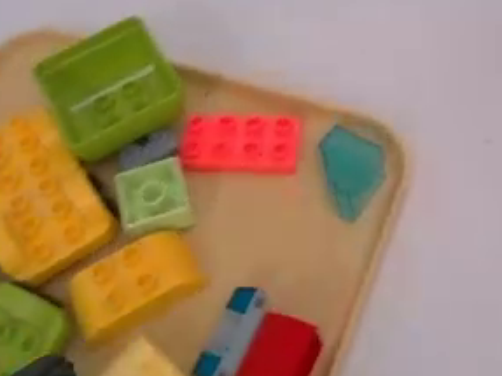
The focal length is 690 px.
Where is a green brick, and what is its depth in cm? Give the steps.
Pixel: (112, 88)
Edge pixels: (56, 118), (169, 59)
Size in the image = sqrt((169 - 56)**2 + (118 - 59)**2) = 127 px
True size ~ 6.9 cm
Depth = focal length * true size / size in the image = 690 * 6.9 / 127 = 37.5 cm
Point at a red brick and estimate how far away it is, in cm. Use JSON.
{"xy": [242, 142], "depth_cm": 37.3}
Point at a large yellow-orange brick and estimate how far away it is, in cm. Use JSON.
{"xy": [42, 201], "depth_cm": 34.9}
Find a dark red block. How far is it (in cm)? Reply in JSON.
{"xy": [280, 355], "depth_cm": 29.7}
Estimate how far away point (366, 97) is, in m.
0.397
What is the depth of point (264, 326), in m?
0.311
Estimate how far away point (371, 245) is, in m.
0.349
